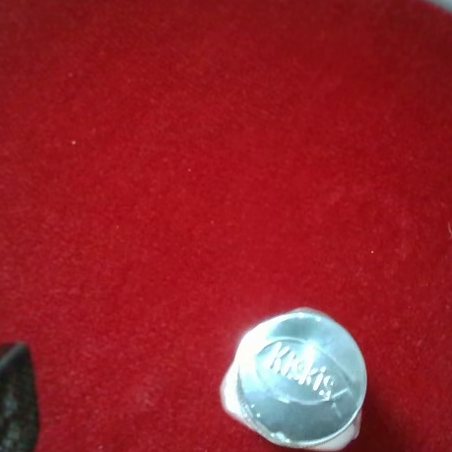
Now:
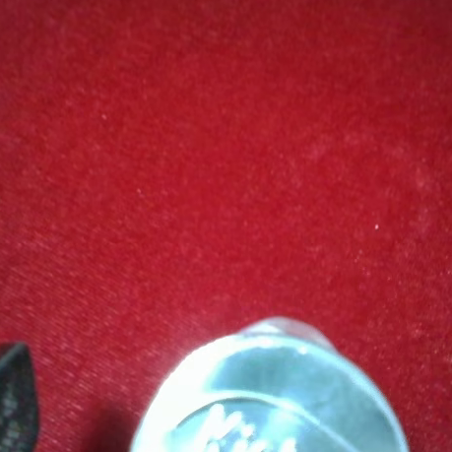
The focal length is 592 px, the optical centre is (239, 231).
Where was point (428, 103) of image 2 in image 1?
[412, 167]
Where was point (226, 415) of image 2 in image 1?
[283, 346]
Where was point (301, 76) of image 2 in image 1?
[324, 144]
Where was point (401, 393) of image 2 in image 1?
[384, 363]
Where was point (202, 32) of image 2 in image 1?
[256, 112]
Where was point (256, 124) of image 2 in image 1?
[292, 178]
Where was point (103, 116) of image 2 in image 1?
[189, 170]
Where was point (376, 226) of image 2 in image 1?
[372, 252]
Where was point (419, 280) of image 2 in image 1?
[399, 289]
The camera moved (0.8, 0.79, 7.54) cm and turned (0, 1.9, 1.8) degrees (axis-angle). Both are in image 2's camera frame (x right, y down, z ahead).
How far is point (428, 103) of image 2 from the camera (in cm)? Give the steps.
Same point in image 1: (412, 167)
Lens distortion: small
Corrected for the turn = (412, 167) rotated by (0, -1.9, -1.8) degrees = (389, 163)
Parallax in y = 163 − 103 = 60 px
Pixels from centre = 163 − 231 = -68 px
Depth = (focal length × move down − pixels from centre × move ahead) / parallax = (592 × 0.79 − (-68) × 7.54) / 60 = (467.68 − (-512.72)) / 60 = 980.4 / 60 = 16.3 cm
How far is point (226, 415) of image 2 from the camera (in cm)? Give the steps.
Same point in image 1: (283, 346)
Lens distortion: small
Corrected for the turn = (283, 346) rotated by (0, -1.9, -1.8) degrees = (267, 345)
Parallax in y = 345 − 415 = -70 px
Pixels from centre = 345 − 231 = 114 px
Depth = (focal length × move down − pixels from centre × move ahead) / parallax = (592 × 0.79 − 114 × 7.54) / (-70) = (467.68 − 859.56) / (-70) = -391.88 / (-70) = 5.6 cm
